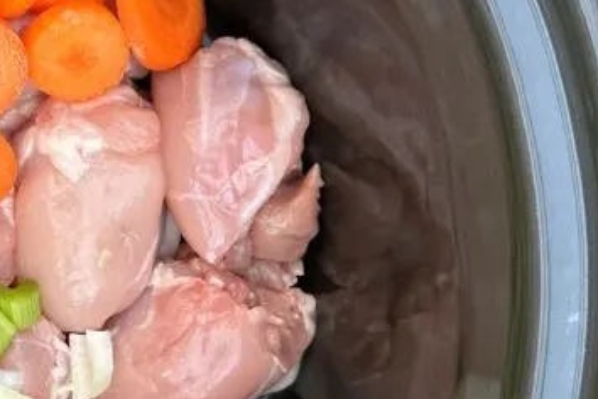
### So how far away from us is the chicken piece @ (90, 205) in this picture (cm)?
49.9

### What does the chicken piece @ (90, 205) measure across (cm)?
3.6

